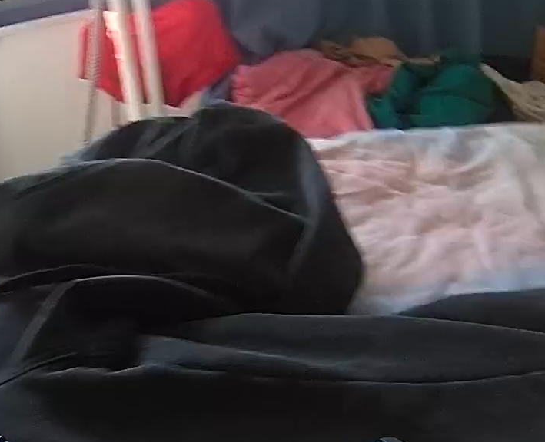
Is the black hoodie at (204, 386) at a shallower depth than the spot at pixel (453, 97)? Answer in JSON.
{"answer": true}
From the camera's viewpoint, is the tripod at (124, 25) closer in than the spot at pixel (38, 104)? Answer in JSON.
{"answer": true}
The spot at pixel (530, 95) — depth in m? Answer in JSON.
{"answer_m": 1.41}
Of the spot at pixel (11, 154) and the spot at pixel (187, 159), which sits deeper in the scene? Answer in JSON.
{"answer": "spot at pixel (11, 154)"}
